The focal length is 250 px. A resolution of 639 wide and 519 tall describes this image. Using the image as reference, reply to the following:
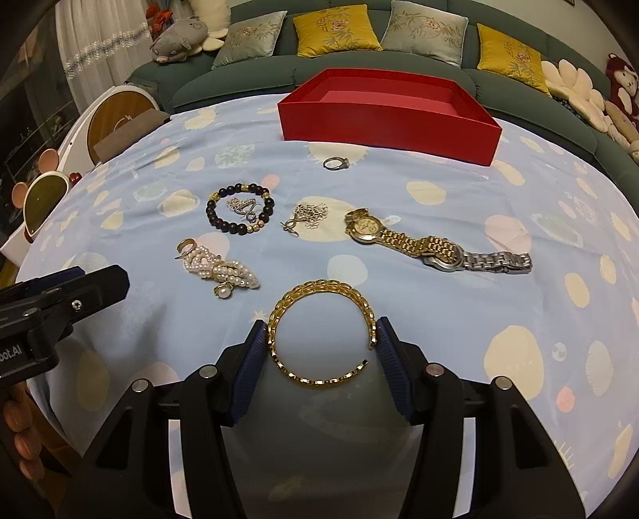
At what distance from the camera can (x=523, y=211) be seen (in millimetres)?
165

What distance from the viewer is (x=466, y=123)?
0.181 m

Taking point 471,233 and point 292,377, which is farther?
point 471,233

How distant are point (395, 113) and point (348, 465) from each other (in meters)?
0.268

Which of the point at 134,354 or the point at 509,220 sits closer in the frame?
the point at 134,354

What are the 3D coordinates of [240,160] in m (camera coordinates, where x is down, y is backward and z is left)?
(-0.106, -0.242, 0.086)

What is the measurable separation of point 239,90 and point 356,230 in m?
1.027

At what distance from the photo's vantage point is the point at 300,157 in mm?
230

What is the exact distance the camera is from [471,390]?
6.5 centimetres

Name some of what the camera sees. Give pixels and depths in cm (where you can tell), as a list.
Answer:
- dark bead bracelet (239, 214)
- pearl bracelet (218, 270)
- table (459, 319): 12.0 cm
- little ring (334, 163)
- red box (389, 116): 20.4 cm
- gold bangle (321, 331)

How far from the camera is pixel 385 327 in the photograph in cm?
10.9

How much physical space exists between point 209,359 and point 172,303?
0.052 meters

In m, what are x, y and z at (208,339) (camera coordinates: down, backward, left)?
(0.047, -0.127, 0.065)

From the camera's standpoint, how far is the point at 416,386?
69mm

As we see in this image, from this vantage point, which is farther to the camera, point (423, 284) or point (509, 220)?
point (509, 220)

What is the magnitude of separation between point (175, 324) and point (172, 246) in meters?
0.073

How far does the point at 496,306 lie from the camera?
0.394 ft

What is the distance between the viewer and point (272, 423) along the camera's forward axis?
9.8cm
